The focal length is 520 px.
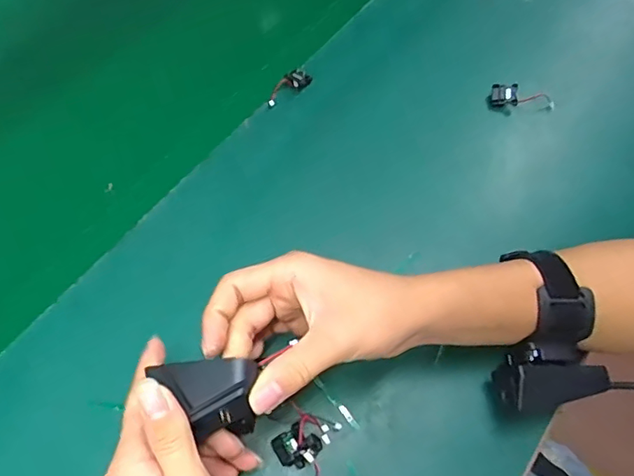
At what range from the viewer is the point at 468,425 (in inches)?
14.58

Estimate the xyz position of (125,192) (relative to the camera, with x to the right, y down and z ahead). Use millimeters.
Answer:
(-330, -79, 887)

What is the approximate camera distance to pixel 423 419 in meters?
0.371

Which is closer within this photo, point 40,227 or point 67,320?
point 67,320

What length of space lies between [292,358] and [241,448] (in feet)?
0.237

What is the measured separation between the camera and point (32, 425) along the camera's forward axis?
1.191 feet

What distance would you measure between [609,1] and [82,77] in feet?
2.793

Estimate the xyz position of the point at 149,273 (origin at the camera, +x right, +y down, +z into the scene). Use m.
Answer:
(-0.141, 0.030, 0.434)

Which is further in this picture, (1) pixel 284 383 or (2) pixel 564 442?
(2) pixel 564 442

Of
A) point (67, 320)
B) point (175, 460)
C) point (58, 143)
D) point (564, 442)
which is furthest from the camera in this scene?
point (58, 143)

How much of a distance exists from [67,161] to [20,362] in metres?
0.536

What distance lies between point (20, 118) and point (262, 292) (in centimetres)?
67.2

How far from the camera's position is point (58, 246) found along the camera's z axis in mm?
858

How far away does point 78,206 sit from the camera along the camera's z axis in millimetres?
858

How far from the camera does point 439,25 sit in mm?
565

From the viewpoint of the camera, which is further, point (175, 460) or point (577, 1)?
point (577, 1)

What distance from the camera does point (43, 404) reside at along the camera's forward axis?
0.368 meters

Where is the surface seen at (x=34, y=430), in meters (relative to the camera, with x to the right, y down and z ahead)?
(-0.200, 0.136, 0.362)

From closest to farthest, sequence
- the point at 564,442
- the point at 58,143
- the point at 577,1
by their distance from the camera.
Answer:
the point at 564,442
the point at 58,143
the point at 577,1

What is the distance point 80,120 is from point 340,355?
702 mm

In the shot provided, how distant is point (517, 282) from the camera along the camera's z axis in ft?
1.083

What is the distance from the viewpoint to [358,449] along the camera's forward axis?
0.360m

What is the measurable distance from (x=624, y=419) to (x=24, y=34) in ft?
2.882
